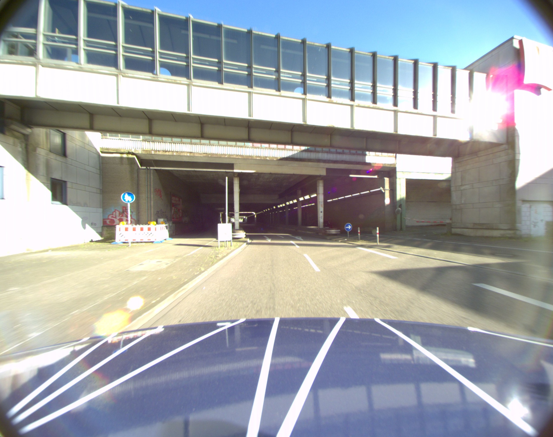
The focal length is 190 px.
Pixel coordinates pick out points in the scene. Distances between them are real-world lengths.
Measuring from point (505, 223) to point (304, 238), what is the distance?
40.5ft

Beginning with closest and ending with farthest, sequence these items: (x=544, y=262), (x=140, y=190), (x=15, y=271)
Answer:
(x=15, y=271) → (x=544, y=262) → (x=140, y=190)

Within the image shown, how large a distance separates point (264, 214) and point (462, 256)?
47303mm

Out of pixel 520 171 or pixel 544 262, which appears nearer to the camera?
pixel 544 262

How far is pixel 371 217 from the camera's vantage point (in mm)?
20272

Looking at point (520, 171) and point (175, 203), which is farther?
point (175, 203)

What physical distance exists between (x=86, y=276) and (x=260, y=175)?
1638 centimetres

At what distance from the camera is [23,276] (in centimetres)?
551

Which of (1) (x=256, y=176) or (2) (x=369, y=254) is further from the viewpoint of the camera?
(1) (x=256, y=176)

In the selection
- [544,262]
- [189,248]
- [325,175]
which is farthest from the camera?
[325,175]

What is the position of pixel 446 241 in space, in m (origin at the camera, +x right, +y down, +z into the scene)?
(10.86, 1.34, 12.52)

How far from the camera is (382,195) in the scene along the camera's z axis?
61.1ft

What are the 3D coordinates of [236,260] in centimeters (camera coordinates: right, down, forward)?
(-176, 167, 828)

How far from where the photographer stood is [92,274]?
18.8 ft

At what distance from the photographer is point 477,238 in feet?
41.1

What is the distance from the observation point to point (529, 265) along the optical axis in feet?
20.7

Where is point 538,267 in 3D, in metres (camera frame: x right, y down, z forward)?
(8.26, 1.46, 6.15)

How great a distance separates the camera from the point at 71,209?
10.9 metres

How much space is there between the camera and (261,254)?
9262 millimetres

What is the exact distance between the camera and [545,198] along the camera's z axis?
1133 centimetres

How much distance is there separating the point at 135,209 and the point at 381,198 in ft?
68.6

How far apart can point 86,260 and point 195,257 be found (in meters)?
3.89

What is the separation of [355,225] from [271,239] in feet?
38.3
